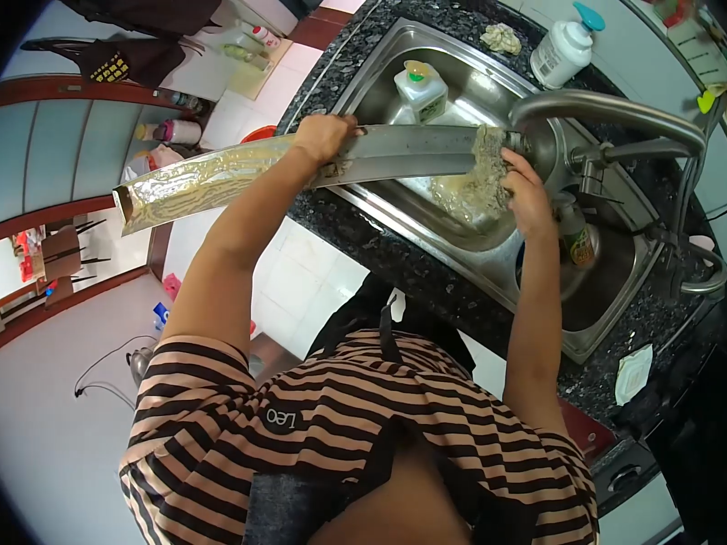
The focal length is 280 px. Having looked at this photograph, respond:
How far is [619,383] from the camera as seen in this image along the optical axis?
1.431 ft

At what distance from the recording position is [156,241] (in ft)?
5.83

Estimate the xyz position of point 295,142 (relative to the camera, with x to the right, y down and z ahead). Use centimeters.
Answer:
(-11.2, -21.1, 41.1)

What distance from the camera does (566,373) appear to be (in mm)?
500

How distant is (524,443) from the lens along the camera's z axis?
18.4cm

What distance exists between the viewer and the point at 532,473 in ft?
0.50

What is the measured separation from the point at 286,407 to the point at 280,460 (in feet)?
0.17

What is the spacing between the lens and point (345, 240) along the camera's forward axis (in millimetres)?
539

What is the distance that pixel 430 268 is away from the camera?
0.52 metres

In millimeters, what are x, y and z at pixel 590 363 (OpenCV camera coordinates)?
(535, 215, 471)

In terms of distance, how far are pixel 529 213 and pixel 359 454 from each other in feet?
1.21

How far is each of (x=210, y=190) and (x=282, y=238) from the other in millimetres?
1030

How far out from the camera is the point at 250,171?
1.548ft

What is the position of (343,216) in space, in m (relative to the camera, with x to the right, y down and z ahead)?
(-0.038, -0.107, 0.528)

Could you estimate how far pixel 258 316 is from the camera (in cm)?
166.5
